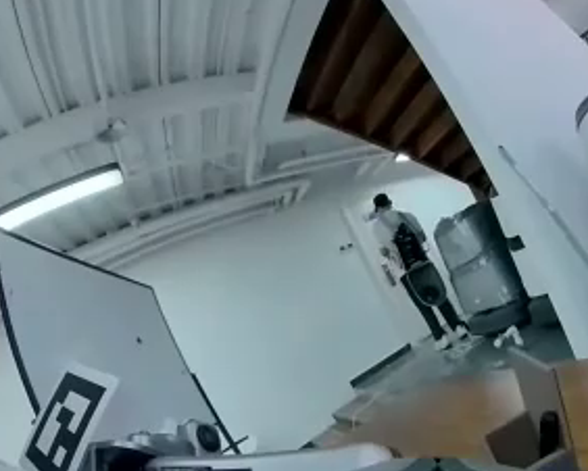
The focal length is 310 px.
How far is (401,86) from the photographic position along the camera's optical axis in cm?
221.0

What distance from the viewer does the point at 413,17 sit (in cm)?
119.0

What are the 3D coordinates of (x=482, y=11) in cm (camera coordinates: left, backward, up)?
(-90.3, -144.5, 134.3)

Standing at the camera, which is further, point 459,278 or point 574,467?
point 459,278

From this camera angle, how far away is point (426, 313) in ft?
8.971

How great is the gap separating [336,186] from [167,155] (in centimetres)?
209.6

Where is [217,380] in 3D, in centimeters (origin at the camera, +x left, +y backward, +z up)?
(82.0, -310.3, -136.4)

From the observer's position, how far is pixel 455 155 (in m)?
2.667

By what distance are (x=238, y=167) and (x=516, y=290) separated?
8.903 feet

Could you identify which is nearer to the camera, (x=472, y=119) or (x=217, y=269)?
(x=472, y=119)

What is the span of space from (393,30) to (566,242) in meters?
1.816

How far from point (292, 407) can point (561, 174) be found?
10.219 feet

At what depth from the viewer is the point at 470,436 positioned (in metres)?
0.353

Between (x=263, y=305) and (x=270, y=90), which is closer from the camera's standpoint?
(x=270, y=90)

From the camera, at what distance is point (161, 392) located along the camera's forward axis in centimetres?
143.6

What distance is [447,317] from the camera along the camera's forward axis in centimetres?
262.2

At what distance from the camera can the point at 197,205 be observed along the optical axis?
349.7 cm
